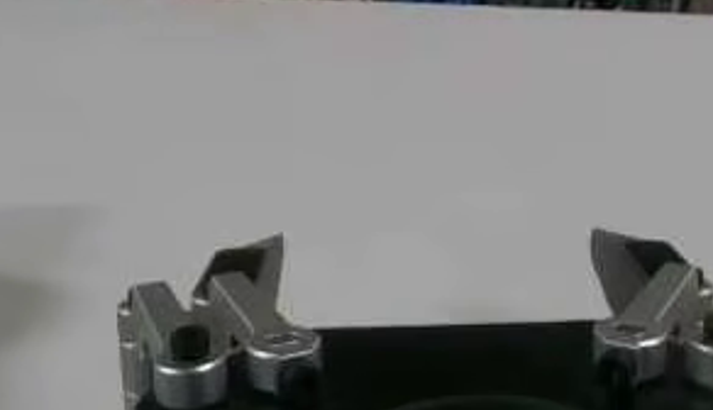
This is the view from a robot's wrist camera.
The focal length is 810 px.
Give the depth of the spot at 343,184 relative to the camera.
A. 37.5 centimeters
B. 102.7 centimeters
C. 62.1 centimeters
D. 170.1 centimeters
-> A
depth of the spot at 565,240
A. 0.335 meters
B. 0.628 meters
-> A
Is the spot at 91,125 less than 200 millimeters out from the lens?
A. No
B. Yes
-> A
